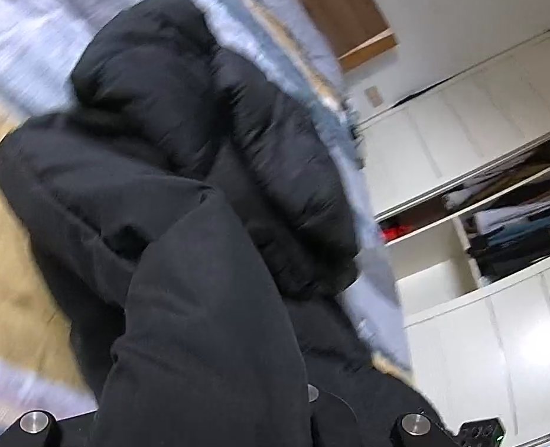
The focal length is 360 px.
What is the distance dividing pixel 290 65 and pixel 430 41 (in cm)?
140.2

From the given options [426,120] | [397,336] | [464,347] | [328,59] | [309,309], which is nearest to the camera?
[309,309]

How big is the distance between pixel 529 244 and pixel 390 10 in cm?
152.3

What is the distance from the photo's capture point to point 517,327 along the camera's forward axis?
138.8 cm

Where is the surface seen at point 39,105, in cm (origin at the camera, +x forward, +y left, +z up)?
(24.8, 19.4, 10.2)

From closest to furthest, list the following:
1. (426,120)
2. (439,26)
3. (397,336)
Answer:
(397,336)
(439,26)
(426,120)

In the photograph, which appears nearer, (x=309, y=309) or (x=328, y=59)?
(x=309, y=309)

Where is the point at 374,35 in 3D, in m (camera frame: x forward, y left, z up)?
(1.946, -0.637, 1.127)

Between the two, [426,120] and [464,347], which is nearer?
[464,347]

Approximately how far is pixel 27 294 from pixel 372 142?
2.474 m

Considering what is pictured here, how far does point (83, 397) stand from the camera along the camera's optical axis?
0.200 meters

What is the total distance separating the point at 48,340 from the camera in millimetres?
196

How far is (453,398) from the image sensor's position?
4.668 ft

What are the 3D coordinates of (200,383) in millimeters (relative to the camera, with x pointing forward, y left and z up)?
(70, 15, -34)

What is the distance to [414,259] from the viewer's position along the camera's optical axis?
222.2cm

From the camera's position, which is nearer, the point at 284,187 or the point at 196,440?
the point at 196,440

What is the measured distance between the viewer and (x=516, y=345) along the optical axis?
1.353 metres

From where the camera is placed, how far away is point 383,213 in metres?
2.134

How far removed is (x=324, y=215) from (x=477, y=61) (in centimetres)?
251.7

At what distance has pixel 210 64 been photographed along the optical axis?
35.1 cm

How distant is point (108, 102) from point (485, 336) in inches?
70.15

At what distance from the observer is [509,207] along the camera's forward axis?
171.8 centimetres

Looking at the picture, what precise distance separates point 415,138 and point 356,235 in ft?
6.778
